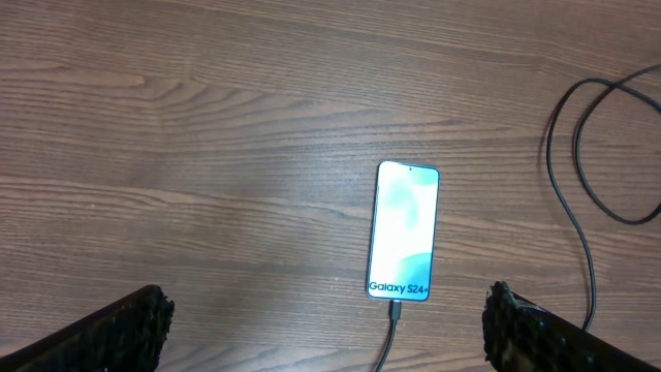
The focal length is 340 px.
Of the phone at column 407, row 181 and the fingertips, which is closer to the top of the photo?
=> The phone at column 407, row 181.
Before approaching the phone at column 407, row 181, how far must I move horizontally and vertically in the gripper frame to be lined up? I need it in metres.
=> Right 0.091 m and down 0.098 m.
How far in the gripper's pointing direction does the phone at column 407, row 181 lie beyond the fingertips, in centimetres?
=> 29.1 cm.
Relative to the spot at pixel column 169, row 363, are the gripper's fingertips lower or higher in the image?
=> Higher.
